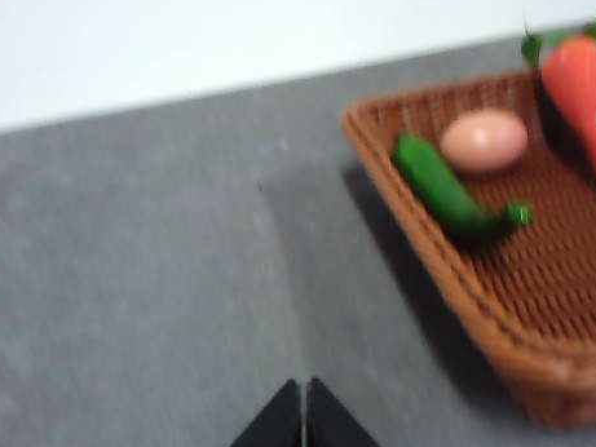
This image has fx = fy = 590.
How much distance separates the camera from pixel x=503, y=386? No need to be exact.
Its depth is about 27 cm.
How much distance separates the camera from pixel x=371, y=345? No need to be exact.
Its depth is about 31 cm.
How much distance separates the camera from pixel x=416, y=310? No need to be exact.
Its depth is about 33 cm.
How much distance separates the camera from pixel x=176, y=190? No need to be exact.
Its depth is about 52 cm.
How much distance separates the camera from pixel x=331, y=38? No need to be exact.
Its depth is about 75 cm.
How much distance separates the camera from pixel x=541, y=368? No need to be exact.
Its depth is about 20 cm.
